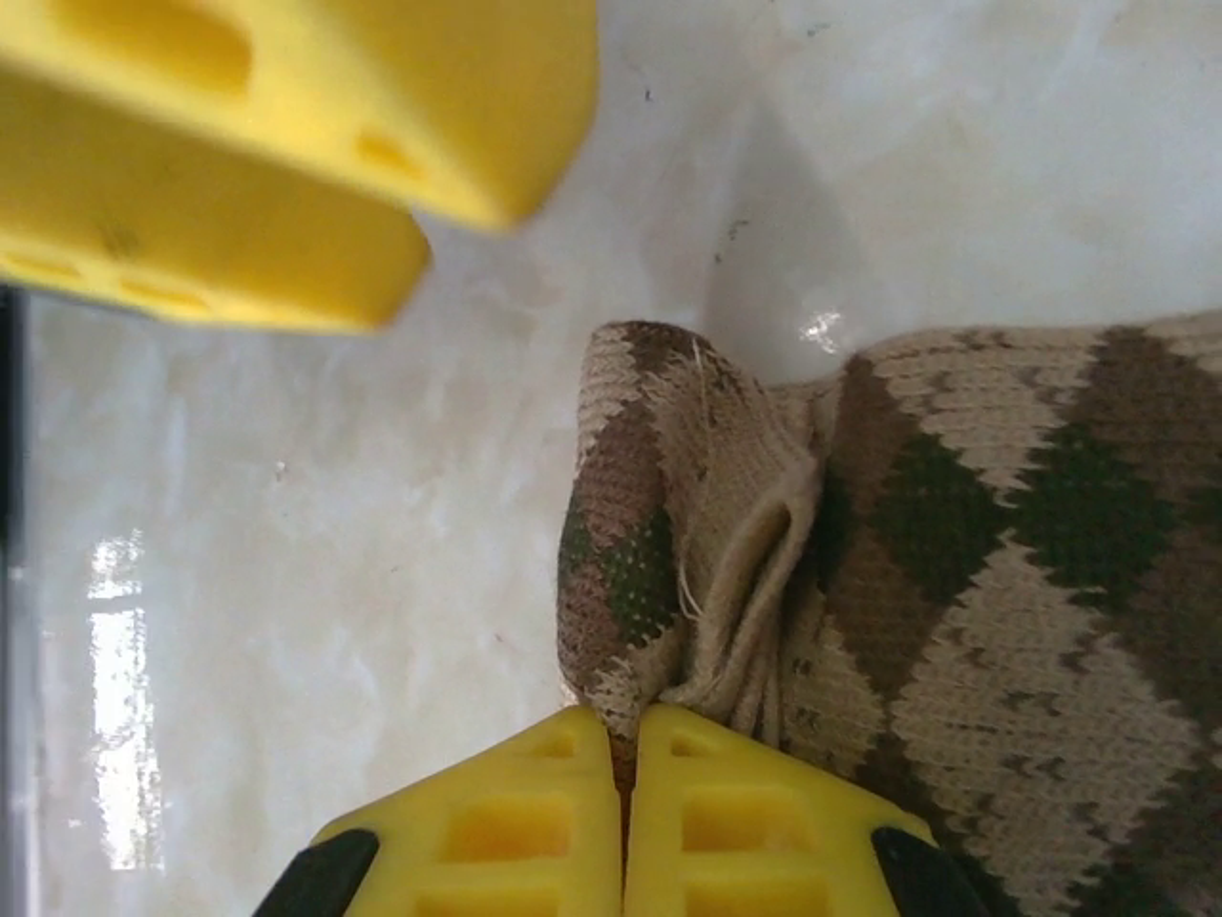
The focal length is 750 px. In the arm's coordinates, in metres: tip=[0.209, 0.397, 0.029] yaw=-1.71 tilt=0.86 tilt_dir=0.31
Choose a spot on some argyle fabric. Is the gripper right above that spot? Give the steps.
Argyle fabric: at (927, 568)
Where the gripper would land: (672, 743)
Error right in the image ~ 0.039 m
Error up in the image ~ 0.019 m
Image right, in the arm's axes = (cos(yaw), sin(yaw)) = (cos(-1.71), sin(-1.71)) = (-0.139, -0.990)
Image up, in the arm's axes = (-sin(yaw), cos(yaw)) = (0.990, -0.139)
Move = error right * image right + error up * image up = 0.039 * (-0.139, -0.990) + 0.019 * (0.990, -0.139) = (0.013, -0.041) m
New position = tip + move = (0.209, 0.397) + (0.013, -0.041) = (0.222, 0.356) m
Length of the move = sqrt(0.013**2 + (-0.041)**2) = 0.043 m
Lined up (within 0.02 m)? 0.043 >= 0.02, so no
